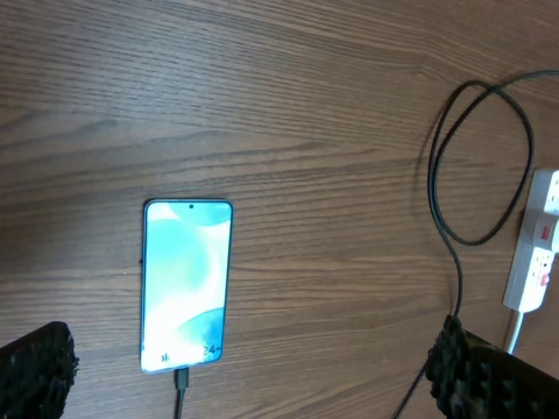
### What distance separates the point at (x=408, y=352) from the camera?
Roughly 50.3 cm.

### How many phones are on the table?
There is one phone.

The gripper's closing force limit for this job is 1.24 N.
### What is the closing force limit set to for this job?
1.24 N

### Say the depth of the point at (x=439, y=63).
Roughly 41.4 cm.

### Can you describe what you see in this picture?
A smartphone with a bright, pale blue-green screen lies on a brown wood-grain surface with a cable at its lower end. On the right there is a looped black cable and a white power strip. Two dark, textured gripper fingers reach in from the lower corners.

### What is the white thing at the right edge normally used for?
Powering several electrical devices

